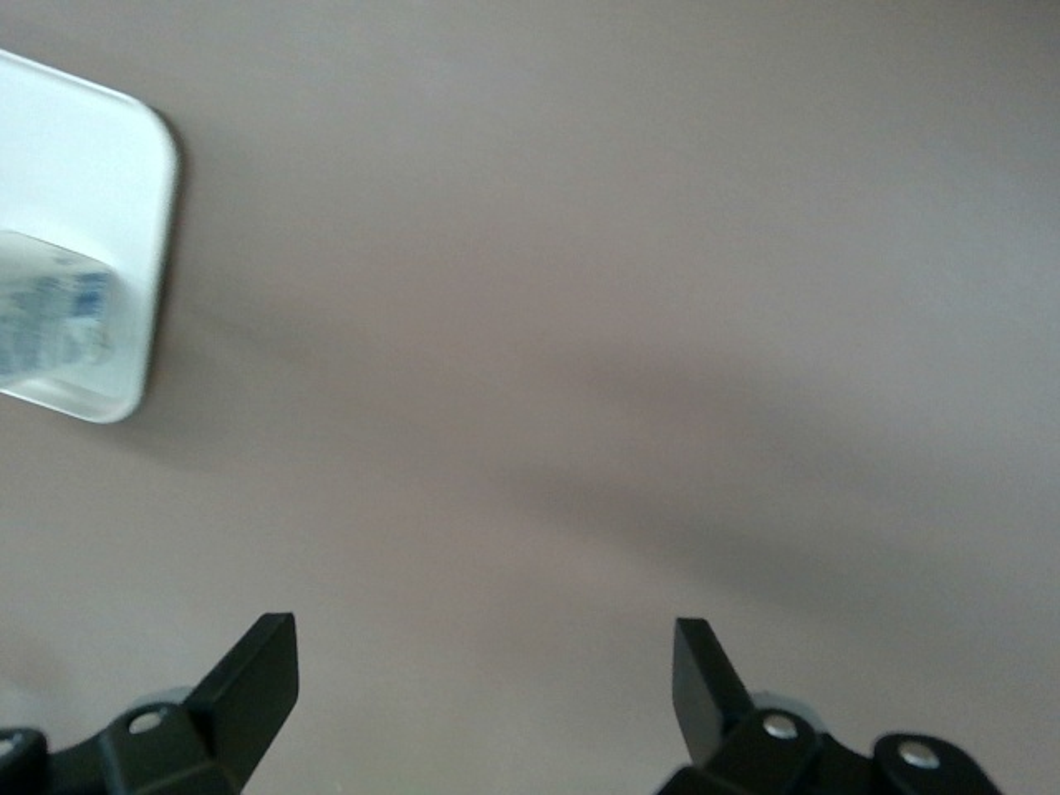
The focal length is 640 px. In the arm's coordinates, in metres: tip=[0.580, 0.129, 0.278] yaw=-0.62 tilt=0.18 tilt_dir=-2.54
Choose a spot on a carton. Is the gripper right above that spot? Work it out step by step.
Carton: pixel (42, 332)
Going straight down, the gripper lands at: (538, 373)
Offset right in the image ≈ -0.302 m
Offset up in the image ≈ 0.038 m
Image right, in the arm's axes = (cos(yaw), sin(yaw)) = (cos(-0.62), sin(-0.62)) = (0.814, -0.581)
Image up, in the arm's axes = (-sin(yaw), cos(yaw)) = (0.581, 0.814)
Move = offset right × image right + offset up × image up = -0.302 × (0.814, -0.581) + 0.038 × (0.581, 0.814) = (-0.224, 0.206) m
Goal = tip + move = (0.580, 0.129) + (-0.224, 0.206) = (0.356, 0.335) m
Length of the move = √((-0.224)² + 0.206²) = 0.304 m
Lined up (within 0.02 m)? 0.304 ≥ 0.02, so no
